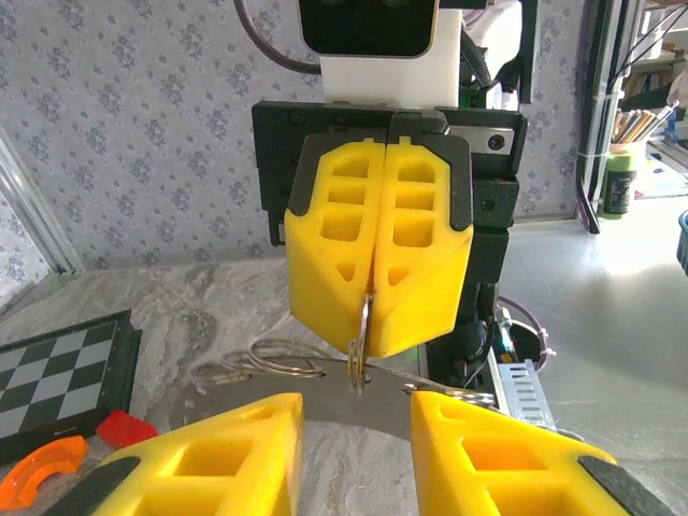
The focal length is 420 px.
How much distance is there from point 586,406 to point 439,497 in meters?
0.437

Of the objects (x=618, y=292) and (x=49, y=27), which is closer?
(x=618, y=292)

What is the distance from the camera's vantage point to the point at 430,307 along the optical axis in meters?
0.107

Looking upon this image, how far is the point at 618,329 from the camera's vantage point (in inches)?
19.80

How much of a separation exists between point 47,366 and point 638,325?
735mm

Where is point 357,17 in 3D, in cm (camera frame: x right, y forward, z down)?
(0.3, 12.9, -7.5)

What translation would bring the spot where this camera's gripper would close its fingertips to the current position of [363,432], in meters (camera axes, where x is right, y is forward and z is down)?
(0.014, 0.345, 0.146)

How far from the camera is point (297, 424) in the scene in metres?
0.085

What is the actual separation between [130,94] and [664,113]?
0.857 metres

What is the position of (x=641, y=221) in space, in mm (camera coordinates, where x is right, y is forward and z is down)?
(478, 683, -60)

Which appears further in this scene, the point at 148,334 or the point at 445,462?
the point at 148,334

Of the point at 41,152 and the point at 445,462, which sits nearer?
the point at 445,462

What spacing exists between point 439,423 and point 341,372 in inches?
17.66

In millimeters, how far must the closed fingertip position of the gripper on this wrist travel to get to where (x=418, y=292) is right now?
32

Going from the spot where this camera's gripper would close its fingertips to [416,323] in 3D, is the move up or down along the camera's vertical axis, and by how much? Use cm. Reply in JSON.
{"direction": "up", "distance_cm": 1.9}

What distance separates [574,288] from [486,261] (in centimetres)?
48.0

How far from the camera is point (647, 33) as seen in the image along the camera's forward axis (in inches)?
21.91

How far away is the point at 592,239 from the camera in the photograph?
2.176 ft

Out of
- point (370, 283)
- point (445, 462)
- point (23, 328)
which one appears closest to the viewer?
point (445, 462)

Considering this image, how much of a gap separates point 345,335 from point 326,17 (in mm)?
98

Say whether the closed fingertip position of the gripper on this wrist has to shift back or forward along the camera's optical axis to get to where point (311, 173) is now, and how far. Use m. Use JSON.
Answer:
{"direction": "forward", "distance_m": 0.031}

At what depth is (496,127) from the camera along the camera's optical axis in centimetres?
15.4

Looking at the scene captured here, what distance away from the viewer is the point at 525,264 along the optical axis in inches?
25.05

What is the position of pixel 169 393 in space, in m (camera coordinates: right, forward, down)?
(-0.223, 0.520, 0.168)

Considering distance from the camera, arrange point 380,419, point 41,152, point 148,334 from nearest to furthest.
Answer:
point 380,419
point 148,334
point 41,152

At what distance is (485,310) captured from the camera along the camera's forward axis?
0.425m

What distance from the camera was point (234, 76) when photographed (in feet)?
2.195
